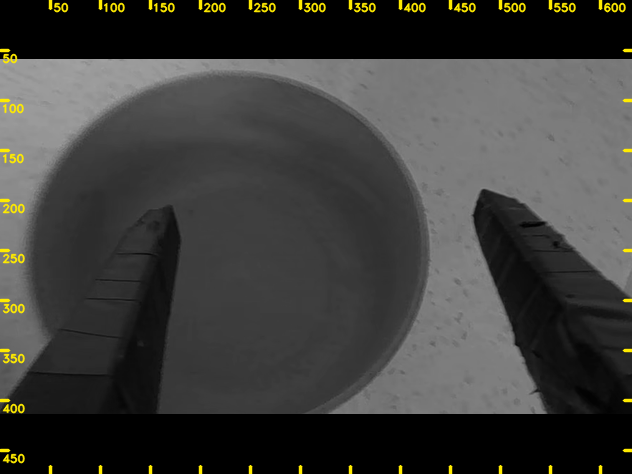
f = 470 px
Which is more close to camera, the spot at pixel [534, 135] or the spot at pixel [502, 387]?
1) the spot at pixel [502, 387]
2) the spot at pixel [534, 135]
1) the spot at pixel [502, 387]

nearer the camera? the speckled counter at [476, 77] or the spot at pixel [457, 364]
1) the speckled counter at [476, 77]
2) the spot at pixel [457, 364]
2) the spot at pixel [457, 364]

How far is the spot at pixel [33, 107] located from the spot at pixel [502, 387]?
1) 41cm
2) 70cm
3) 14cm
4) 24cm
4) 24cm

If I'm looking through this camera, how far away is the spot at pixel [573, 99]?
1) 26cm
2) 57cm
1) 26cm

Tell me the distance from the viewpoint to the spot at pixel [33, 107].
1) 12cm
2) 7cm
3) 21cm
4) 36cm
3) 21cm

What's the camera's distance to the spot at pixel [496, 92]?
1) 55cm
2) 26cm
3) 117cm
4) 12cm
2) 26cm

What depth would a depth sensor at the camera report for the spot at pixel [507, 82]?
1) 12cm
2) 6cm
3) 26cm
3) 26cm

